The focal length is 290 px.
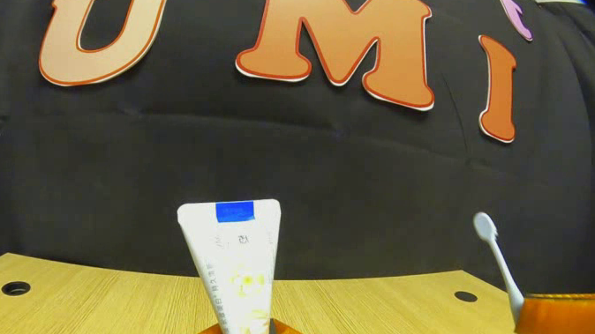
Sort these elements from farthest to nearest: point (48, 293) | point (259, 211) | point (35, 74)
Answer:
point (35, 74)
point (48, 293)
point (259, 211)

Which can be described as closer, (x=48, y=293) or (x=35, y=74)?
(x=48, y=293)

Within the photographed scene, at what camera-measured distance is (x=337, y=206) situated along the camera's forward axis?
1.660ft

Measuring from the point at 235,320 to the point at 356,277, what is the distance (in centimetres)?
49.6

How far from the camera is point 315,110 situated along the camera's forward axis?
18.94 inches

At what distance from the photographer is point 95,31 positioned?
377 millimetres

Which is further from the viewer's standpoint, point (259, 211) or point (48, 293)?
point (48, 293)

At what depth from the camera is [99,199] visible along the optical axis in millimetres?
409

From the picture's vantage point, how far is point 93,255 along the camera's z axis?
1.344 ft

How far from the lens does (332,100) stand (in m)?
0.49

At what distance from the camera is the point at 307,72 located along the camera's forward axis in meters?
0.47

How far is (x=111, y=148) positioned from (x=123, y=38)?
0.24 m

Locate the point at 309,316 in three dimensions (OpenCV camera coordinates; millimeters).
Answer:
(26, 252, 368)

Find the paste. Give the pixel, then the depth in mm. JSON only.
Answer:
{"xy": [238, 286], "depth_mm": 99}

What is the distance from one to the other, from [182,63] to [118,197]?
28.8 centimetres

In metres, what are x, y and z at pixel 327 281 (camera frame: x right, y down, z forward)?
(0.066, 0.251, 0.509)

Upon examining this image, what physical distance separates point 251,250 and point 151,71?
1.463 feet

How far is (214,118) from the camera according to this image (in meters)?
0.45
